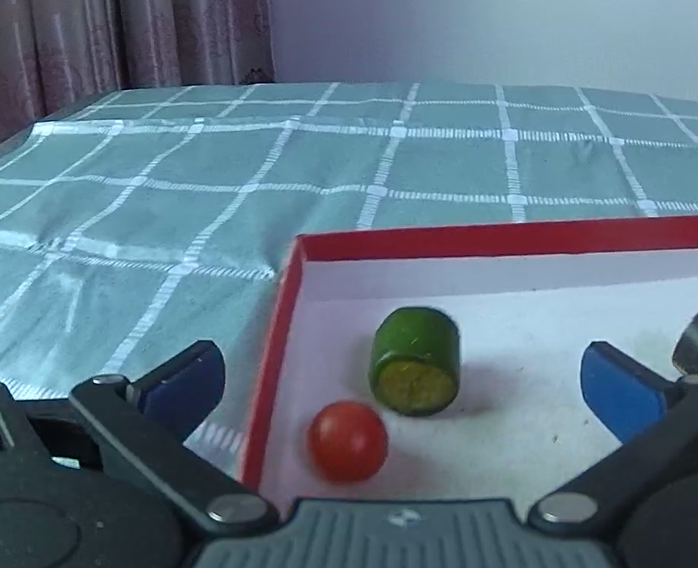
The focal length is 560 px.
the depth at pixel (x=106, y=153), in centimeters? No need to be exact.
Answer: Depth: 44 cm.
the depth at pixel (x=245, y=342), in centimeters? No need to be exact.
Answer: Depth: 24 cm.
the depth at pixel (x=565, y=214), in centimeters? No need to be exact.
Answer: Depth: 33 cm.
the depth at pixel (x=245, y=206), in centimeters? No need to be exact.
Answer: Depth: 35 cm.
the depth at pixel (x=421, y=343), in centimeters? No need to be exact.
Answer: Depth: 19 cm.
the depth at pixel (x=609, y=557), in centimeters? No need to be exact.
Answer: Depth: 5 cm.
